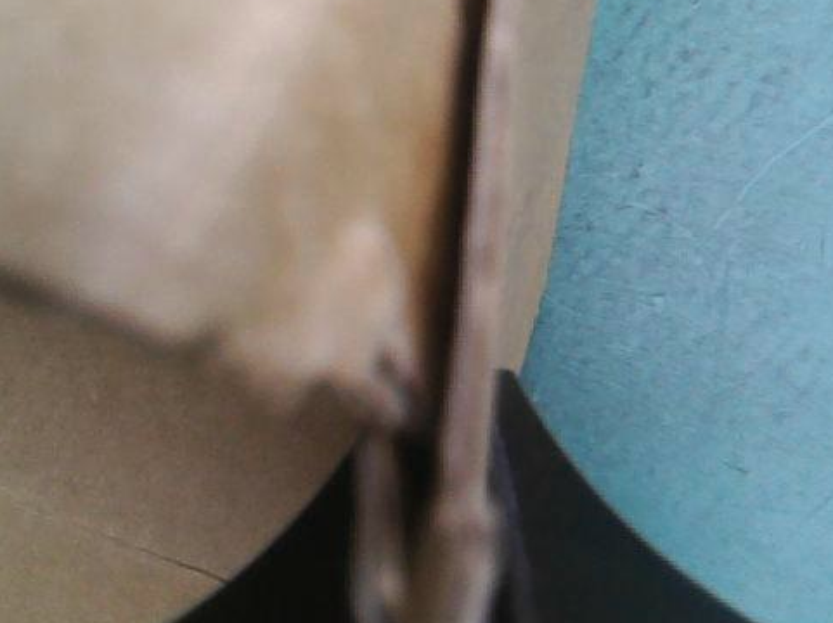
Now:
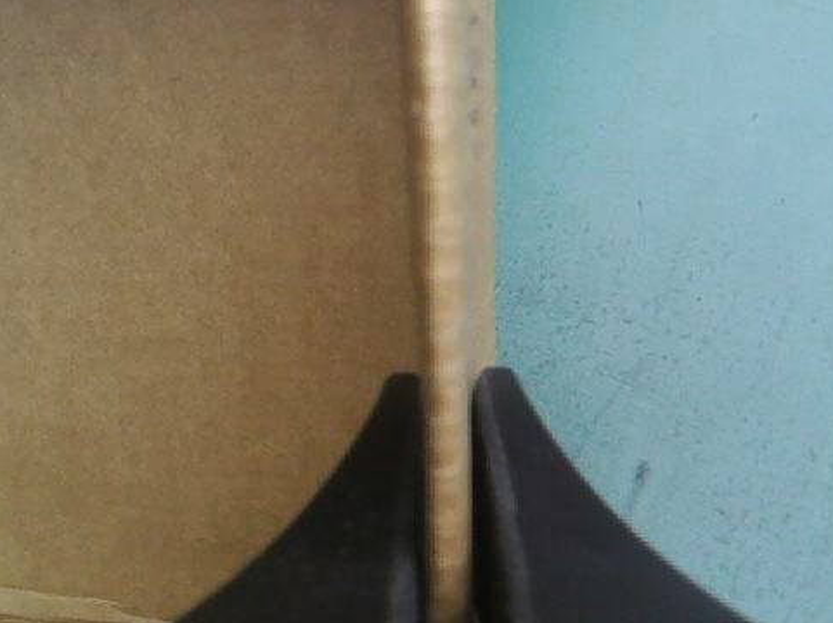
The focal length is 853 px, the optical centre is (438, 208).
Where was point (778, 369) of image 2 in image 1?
out of view
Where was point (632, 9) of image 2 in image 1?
out of view
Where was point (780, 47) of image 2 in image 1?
out of view
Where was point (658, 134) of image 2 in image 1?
out of view
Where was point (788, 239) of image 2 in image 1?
out of view
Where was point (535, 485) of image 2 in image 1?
on the gripper
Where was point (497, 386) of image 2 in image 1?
on the gripper
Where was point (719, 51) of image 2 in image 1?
out of view
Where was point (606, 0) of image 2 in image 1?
out of view
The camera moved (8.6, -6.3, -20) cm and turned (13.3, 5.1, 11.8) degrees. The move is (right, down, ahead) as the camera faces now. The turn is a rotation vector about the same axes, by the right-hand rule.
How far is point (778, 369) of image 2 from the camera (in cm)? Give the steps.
Same point in image 1: out of view, so can't triangulate
Estimated depth ≈ 43.6 cm
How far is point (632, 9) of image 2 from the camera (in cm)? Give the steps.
Same point in image 1: out of view, so can't triangulate
Estimated depth ≈ 54.8 cm
